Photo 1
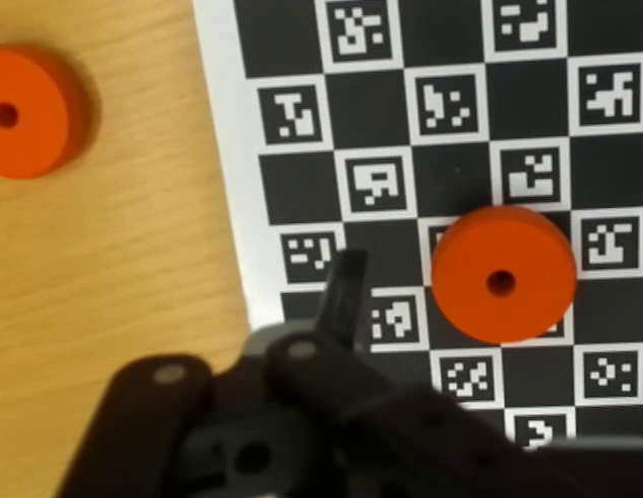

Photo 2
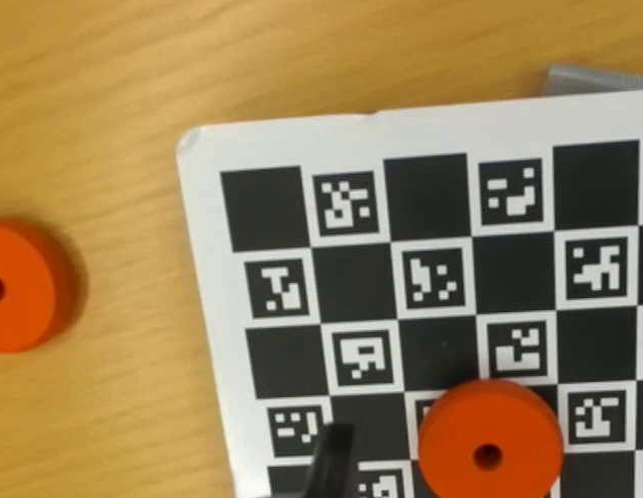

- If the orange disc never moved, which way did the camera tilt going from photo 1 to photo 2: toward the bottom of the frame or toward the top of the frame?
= toward the top of the frame
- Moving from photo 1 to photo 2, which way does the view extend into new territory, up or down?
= up
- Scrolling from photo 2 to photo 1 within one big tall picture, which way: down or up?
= down
